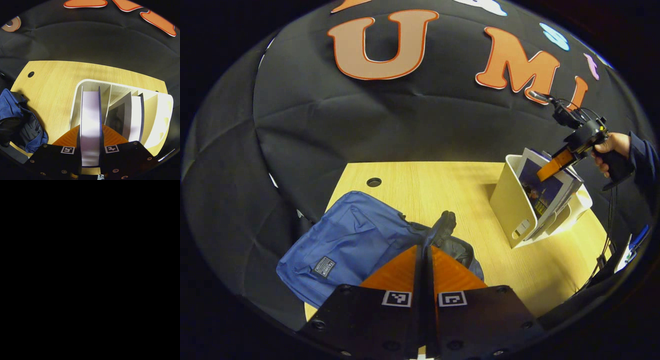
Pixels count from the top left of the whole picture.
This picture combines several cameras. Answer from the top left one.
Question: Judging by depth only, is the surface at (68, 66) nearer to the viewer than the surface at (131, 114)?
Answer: nope

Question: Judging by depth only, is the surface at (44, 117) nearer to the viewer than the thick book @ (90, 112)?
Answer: nope

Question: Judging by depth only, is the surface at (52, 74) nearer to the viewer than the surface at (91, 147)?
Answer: nope

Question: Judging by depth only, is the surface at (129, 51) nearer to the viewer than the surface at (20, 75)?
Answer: yep

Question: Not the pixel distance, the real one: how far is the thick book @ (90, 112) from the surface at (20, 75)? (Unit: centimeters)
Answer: about 69.7cm

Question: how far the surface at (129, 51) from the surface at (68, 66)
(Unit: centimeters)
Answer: about 36.4cm

